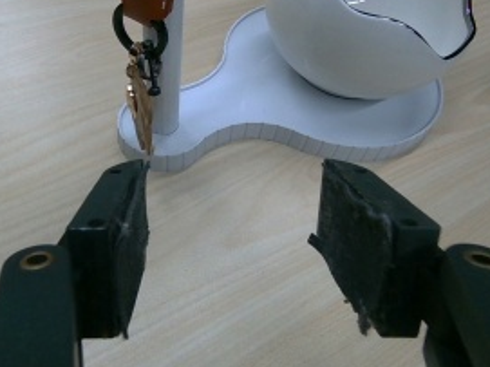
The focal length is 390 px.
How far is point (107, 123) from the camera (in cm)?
26.0
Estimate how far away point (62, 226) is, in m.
0.211
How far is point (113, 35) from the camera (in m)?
0.317
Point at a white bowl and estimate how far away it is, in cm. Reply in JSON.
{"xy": [371, 20], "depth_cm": 20.4}
